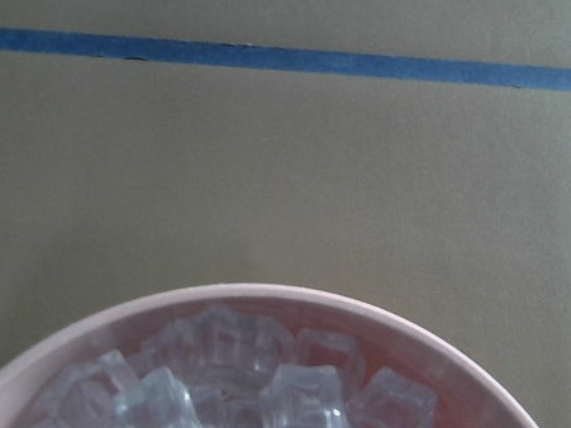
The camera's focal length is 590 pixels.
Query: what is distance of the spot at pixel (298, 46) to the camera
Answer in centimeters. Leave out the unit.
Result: 26.3
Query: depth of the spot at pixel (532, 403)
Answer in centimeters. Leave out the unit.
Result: 26.1
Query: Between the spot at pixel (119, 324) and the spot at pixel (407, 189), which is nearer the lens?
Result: spot at pixel (119, 324)
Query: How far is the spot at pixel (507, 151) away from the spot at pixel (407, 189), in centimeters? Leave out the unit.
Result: 4.9
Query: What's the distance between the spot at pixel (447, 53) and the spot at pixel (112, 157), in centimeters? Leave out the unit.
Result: 15.7
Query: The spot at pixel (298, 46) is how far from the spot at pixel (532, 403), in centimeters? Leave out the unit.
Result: 19.0
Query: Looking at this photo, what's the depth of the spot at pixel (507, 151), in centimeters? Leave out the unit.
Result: 26.6
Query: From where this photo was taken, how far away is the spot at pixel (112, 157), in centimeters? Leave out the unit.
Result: 25.6
